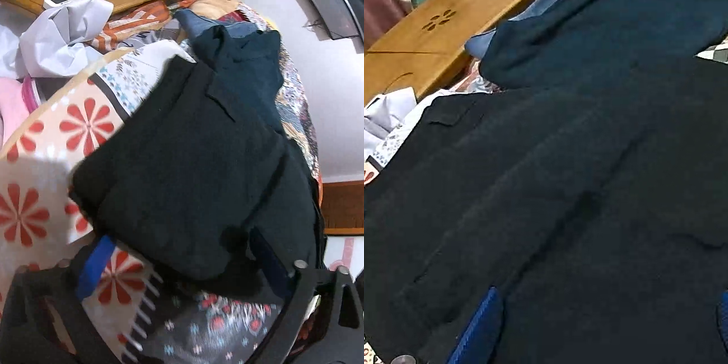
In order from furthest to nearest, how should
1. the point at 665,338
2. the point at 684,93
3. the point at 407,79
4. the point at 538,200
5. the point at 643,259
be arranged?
the point at 407,79 → the point at 684,93 → the point at 538,200 → the point at 643,259 → the point at 665,338

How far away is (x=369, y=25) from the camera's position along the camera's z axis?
138.0 centimetres

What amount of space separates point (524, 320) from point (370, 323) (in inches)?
2.86

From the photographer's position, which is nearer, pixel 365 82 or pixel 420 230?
pixel 420 230

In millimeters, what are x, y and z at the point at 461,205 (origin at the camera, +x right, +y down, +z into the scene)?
(-43, 11, 180)

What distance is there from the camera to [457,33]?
59.9 cm

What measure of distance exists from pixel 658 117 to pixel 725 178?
51 mm

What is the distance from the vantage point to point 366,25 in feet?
4.495

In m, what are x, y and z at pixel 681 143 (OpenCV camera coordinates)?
(0.065, -0.020, 0.167)

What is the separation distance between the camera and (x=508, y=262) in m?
0.138

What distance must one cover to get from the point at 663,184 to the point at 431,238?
11.2 centimetres

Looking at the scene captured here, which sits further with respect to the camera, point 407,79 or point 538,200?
point 407,79

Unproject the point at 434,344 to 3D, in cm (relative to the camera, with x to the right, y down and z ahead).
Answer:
(-3.1, 4.1, 8.5)

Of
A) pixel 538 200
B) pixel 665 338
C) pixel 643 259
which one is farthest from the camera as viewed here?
pixel 538 200

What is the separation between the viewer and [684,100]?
18.6 centimetres

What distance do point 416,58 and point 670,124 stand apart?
0.550 meters

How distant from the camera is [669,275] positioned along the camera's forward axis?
122 millimetres

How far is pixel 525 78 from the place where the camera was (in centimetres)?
38.0

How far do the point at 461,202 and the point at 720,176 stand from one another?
0.414 feet

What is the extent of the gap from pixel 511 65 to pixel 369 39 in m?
1.361

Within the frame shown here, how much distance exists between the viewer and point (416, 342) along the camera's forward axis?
122 millimetres

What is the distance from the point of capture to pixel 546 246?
0.465 feet

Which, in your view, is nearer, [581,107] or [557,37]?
[581,107]
